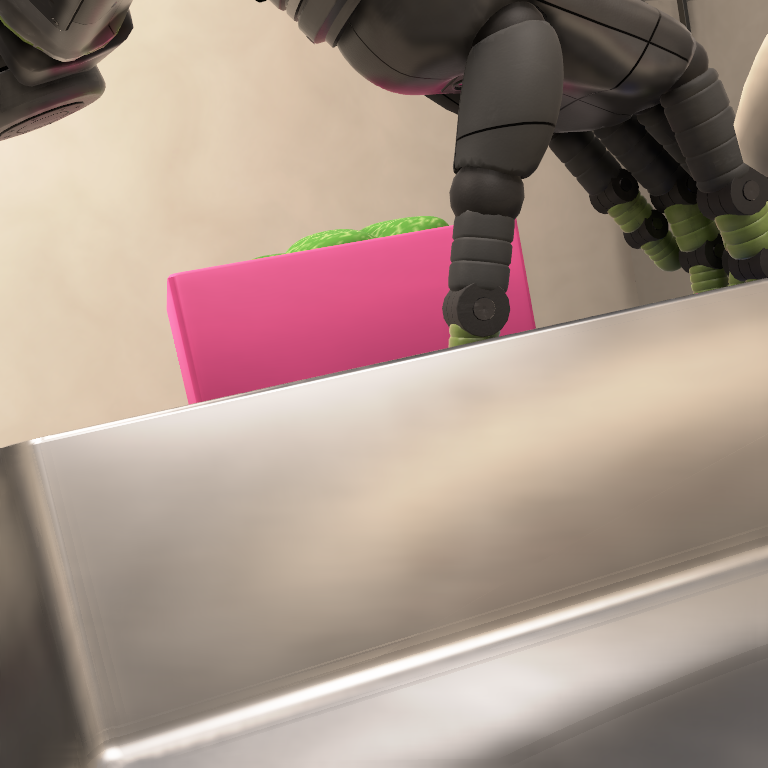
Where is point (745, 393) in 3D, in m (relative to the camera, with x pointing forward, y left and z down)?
(0.193, -0.099, 0.003)

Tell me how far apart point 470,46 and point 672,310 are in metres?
0.098

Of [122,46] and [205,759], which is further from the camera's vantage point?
[122,46]

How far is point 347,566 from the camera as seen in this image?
171mm

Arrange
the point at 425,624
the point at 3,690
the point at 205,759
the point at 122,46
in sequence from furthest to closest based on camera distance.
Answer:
the point at 122,46 → the point at 425,624 → the point at 205,759 → the point at 3,690

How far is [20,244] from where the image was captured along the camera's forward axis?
209.9 centimetres

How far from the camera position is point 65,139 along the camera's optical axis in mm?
2123

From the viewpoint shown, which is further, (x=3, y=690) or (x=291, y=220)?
(x=291, y=220)

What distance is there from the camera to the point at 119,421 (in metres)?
0.158

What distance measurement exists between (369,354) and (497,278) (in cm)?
46.7

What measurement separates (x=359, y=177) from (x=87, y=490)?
235.2 cm

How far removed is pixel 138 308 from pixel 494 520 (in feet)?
7.192

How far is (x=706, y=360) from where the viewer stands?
190 mm

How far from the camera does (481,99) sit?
0.201 metres

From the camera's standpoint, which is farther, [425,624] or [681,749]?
[425,624]

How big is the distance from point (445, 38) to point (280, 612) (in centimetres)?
16.5

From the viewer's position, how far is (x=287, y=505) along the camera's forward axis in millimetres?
167

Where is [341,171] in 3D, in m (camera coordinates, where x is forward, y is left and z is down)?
(2.376, 0.143, -0.715)

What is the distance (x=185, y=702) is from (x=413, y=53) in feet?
0.616

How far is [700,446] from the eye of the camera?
0.626 ft

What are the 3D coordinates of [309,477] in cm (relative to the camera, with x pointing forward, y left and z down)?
(16.8, 1.8, 2.2)

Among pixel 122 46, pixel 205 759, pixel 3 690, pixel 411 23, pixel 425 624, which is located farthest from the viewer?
pixel 122 46

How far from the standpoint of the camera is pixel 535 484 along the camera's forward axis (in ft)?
0.593
